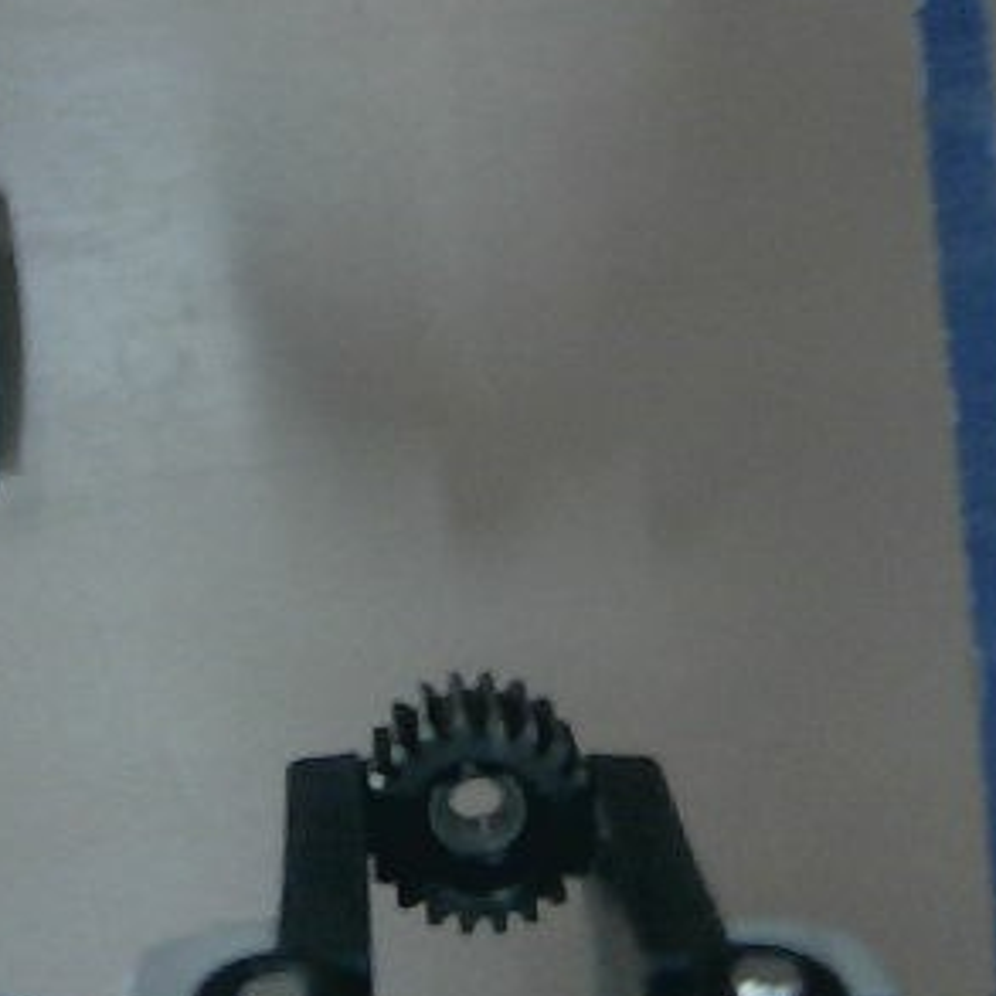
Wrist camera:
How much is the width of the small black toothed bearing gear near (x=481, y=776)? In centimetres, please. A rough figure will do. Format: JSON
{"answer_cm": 2}
